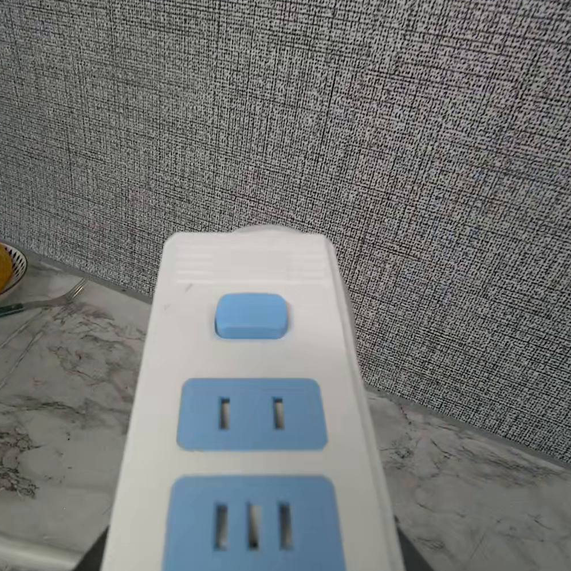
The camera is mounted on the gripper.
How far does the blue button extend at its longest? In centimetres, please.
Answer: 1.9
Work out how far the blue button seen at x=252, y=315 is from the power strip seen at x=252, y=445. In centimetres, please.
Answer: 3.3
Of the blue button and the power strip, which lies nearer to the camera?
Answer: power strip
